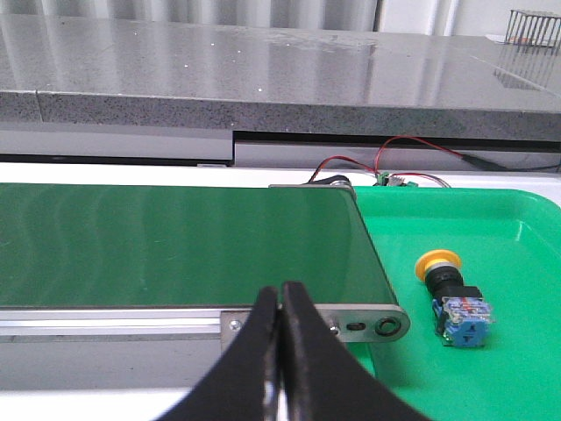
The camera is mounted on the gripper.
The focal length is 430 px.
Q1. What depth does the camera see the surface at (409, 341) at (meters)? Format: JSON
A1. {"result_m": 0.320}

Q2. Is the surface at (436, 297) at less than 0.8 m from the camera? Format: JSON
A2. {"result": true}

Q3. How much more distant than the bright green plastic tray @ (517, 369) is the surface at (481, 183) (meters)? Format: JSON
A3. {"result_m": 0.227}

Q4. Which object lies further away from the lens, the surface at (97, 369) or the surface at (316, 189)? Format: JSON
A4. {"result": "surface at (316, 189)"}

Q5. Tell me the distance between the surface at (436, 297) and the bright green plastic tray @ (517, 369). Answer in meters. Format: JSON
A5. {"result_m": 0.069}

Q6. The surface at (485, 169) to the surface at (409, 341), how far (meters)? Format: JSON
A6. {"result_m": 0.332}

